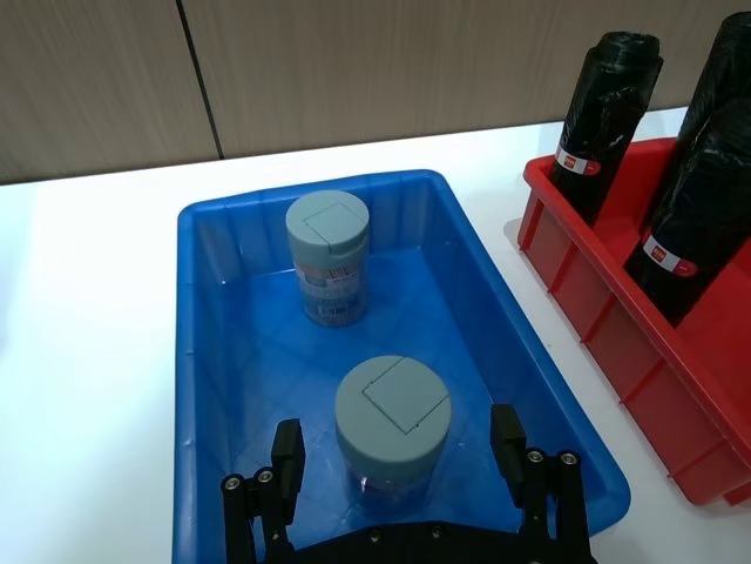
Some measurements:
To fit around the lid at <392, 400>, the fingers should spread 0.045m.
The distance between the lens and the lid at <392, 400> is 0.190m.
